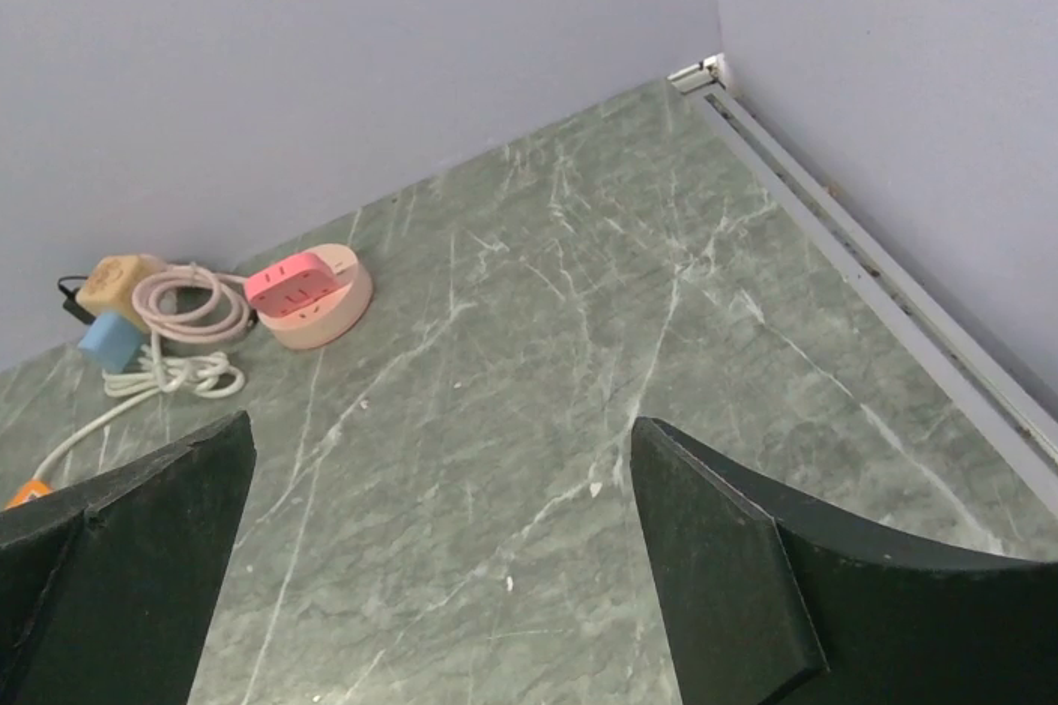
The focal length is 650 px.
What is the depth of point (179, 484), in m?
0.113
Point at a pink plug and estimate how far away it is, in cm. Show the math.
Location: (289, 284)
Opposite edges: (251, 304), (328, 266)
Apparent span = √((328 - 251)² + (304 - 266)²) = 86 px
True span ≈ 6.9 cm
Depth = focal length × true span / apparent span = 650 × 6.9 / 86 = 52.2 cm
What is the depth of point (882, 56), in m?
0.384
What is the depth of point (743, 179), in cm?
50.0
